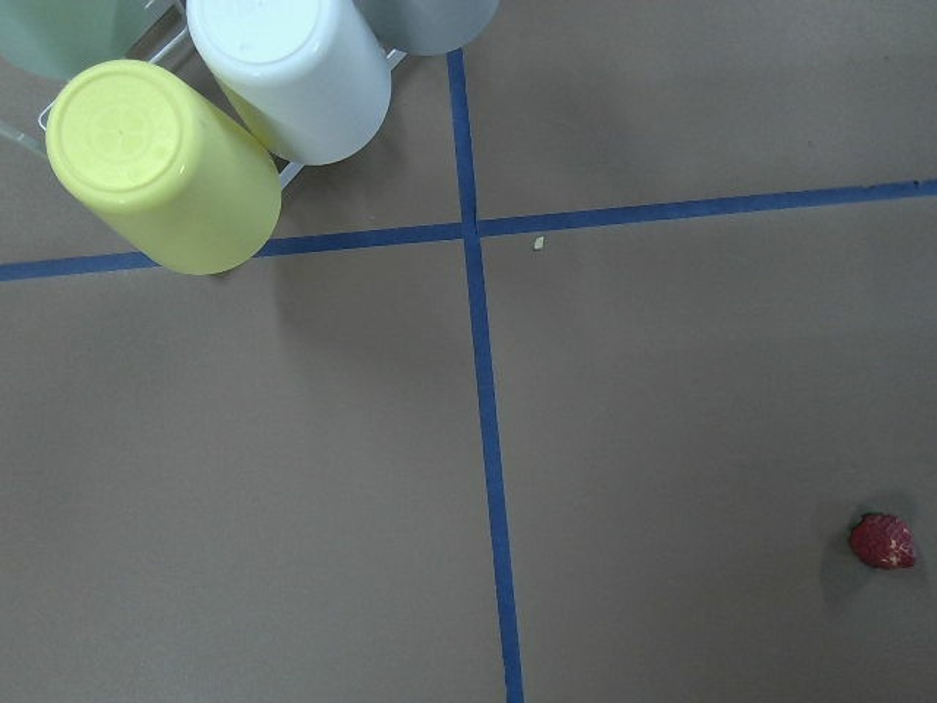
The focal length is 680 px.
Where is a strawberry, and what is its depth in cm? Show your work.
Location: (880, 541)
Edge pixels: (882, 514), (882, 567)
Size in pixels = 567 - 514 = 53 px
True size: about 2.8 cm
Distance from the camera = focal length * true size / size in pixels = 680 * 2.8 / 53 = 35.9 cm
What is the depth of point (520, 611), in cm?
38.9
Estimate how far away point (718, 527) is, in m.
0.391
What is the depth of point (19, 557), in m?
0.392
